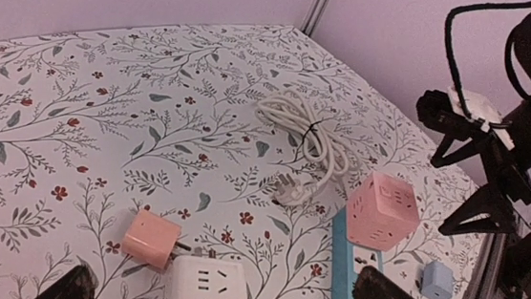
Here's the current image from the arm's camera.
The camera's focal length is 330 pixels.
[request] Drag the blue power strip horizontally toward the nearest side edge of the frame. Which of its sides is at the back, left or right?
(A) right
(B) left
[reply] (B)
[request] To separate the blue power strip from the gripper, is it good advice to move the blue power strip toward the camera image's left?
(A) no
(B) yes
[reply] (A)
